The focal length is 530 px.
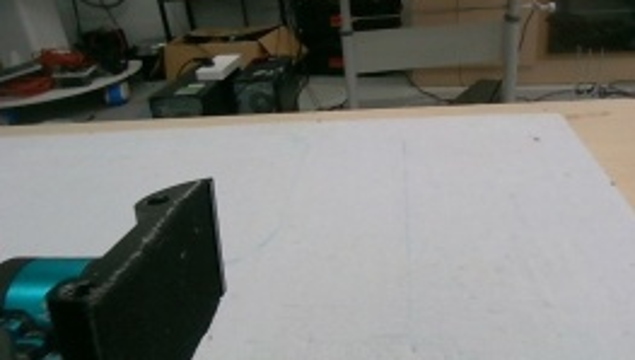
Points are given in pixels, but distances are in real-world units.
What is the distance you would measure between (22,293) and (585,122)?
17.53 inches

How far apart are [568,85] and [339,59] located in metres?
1.229

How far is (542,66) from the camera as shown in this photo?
2.516 metres

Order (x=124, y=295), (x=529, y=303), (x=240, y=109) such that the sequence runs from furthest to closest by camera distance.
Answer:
(x=240, y=109), (x=529, y=303), (x=124, y=295)

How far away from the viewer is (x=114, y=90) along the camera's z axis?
3.018 metres

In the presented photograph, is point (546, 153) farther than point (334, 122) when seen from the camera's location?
No

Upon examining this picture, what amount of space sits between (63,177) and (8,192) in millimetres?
35

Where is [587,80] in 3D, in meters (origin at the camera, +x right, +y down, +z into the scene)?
(1.353, -0.496, 2.489)

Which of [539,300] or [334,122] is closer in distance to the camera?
[539,300]

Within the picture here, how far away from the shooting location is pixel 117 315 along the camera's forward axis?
70 mm

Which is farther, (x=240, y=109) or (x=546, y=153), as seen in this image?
(x=240, y=109)

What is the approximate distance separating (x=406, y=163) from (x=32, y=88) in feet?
9.607

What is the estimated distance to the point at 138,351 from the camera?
75mm

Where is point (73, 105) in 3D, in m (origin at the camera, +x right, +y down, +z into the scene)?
(-1.308, -0.406, 3.010)

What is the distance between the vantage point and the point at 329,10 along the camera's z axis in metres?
2.852

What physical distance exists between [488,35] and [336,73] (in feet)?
3.870

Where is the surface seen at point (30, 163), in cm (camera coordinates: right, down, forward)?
(-21.7, -1.3, 42.6)

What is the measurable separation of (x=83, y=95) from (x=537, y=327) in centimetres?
319.6

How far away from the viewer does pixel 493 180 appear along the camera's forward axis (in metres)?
0.316

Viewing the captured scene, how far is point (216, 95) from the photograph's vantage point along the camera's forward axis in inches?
68.41

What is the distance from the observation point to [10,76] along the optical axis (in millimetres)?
2834

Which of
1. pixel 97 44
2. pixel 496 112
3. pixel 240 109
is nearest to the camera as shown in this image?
pixel 496 112

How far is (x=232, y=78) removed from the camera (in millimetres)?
1836
